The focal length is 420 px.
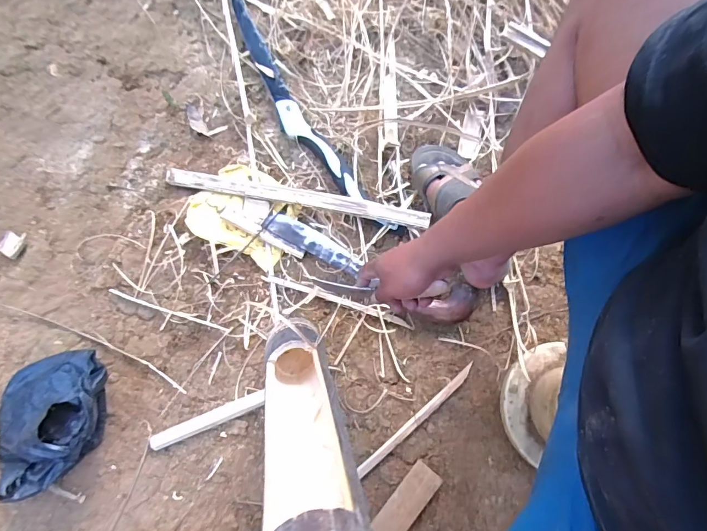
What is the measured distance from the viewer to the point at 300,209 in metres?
0.75

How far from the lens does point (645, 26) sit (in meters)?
0.32

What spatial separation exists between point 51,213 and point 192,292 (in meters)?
0.31

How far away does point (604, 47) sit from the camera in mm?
340

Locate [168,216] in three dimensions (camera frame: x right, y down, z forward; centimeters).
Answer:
(-33.5, -8.9, 76.8)

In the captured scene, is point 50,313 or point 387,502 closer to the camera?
point 387,502

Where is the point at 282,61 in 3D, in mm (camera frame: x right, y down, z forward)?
(-136, -395, 810)

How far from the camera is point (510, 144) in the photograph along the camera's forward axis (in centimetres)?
47.7

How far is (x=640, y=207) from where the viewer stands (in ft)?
1.02

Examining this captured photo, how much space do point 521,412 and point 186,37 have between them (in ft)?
3.09

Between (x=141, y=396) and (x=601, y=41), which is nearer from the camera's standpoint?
(x=601, y=41)

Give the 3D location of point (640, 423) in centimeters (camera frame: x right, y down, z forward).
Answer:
(15.2, 8.4, 21.5)

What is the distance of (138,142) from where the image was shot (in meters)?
0.82

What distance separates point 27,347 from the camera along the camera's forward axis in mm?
732

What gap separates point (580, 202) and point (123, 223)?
755 mm

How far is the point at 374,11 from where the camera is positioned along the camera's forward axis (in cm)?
81.4

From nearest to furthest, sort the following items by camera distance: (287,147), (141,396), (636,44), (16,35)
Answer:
(636,44)
(141,396)
(287,147)
(16,35)

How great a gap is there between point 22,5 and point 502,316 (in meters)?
1.17

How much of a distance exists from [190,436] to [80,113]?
653 millimetres

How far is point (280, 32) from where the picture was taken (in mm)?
824

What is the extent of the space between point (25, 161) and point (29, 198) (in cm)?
8.3

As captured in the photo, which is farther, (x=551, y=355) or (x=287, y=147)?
(x=287, y=147)

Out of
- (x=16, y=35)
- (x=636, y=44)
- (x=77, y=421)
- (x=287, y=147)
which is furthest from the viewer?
(x=16, y=35)
